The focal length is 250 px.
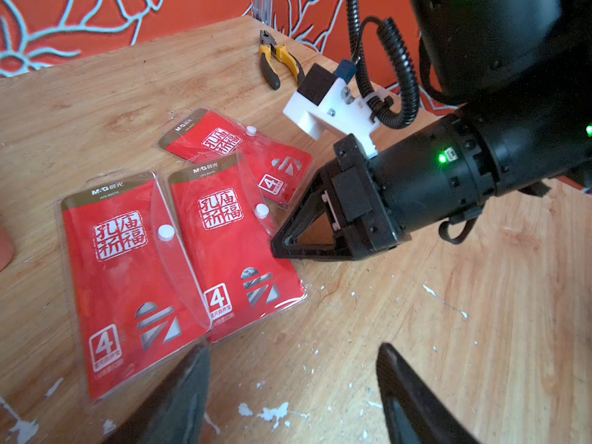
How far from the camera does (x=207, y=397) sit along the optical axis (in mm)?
166

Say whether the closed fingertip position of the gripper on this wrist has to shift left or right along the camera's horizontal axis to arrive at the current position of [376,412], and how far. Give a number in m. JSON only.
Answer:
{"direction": "right", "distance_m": 0.057}

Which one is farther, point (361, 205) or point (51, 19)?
point (51, 19)

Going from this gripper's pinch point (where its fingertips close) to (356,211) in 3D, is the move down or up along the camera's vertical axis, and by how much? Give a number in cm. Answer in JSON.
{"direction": "up", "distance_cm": 5.4}

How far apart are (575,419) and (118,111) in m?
0.516

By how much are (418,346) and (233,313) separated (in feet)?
0.490

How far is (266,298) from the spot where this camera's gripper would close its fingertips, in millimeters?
100

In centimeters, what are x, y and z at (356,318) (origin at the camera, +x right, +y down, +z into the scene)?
(5.0, 7.5, 20.9)

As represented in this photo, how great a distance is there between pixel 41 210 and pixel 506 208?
49.6cm

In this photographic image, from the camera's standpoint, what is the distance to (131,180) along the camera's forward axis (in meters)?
0.239

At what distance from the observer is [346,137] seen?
159 millimetres

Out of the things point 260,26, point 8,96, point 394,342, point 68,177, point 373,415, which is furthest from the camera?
point 260,26

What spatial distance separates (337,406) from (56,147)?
0.349 meters

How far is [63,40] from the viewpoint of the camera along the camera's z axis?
338 mm

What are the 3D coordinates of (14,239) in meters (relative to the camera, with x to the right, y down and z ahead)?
(-0.228, 0.014, 0.198)

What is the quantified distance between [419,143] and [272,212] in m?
0.149

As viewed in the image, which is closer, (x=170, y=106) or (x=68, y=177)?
(x=68, y=177)

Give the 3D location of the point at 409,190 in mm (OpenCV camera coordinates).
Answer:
(65, -17, 143)

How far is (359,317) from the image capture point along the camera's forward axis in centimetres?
21.0

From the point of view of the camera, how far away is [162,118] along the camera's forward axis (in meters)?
0.305

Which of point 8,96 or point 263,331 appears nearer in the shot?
point 263,331

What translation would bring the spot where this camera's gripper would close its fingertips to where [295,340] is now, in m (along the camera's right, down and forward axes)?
(0.001, 0.037, 0.096)

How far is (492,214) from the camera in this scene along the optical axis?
304mm

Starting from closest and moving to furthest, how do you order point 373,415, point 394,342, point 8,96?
1. point 373,415
2. point 394,342
3. point 8,96

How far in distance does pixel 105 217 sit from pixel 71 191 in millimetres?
58

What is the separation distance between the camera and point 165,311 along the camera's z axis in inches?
7.06

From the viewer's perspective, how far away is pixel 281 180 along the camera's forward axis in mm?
269
